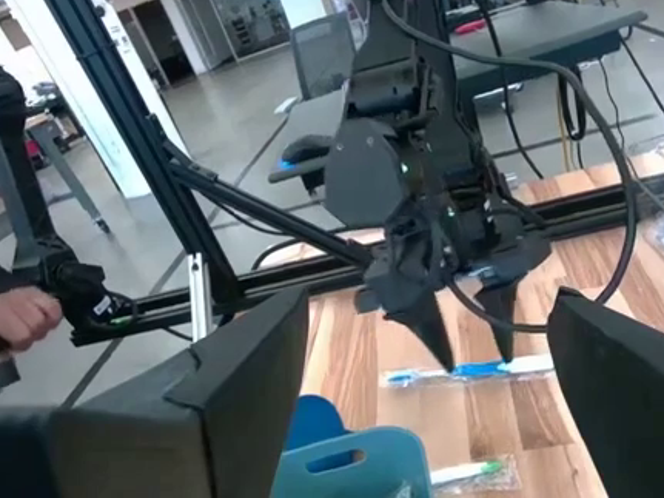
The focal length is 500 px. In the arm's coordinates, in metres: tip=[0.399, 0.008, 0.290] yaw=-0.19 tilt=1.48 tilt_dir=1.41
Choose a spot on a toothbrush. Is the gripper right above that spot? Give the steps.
Toothbrush: pixel (530, 364)
Going straight down, the gripper lands: below the picture
Offset right in the picture ≈ 0.046 m
Offset up in the picture ≈ 0.282 m
Picture right, in the arm's axes = (cos(yaw), sin(yaw)) = (cos(-0.19), sin(-0.19)) = (0.982, -0.189)
Picture up, in the arm's axes = (-sin(yaw), cos(yaw)) = (0.189, 0.982)
Move = offset right · picture right + offset up · picture up = 0.046 · (0.982, -0.189) + 0.282 · (0.189, 0.982) = (0.098, 0.268) m
New position = tip + move = (0.399, 0.008) + (0.098, 0.268) = (0.497, 0.276) m
Length of the move = √(0.098² + 0.268²) = 0.285 m
Lined up (within 0.02 m)? 0.285 ≥ 0.02, so no
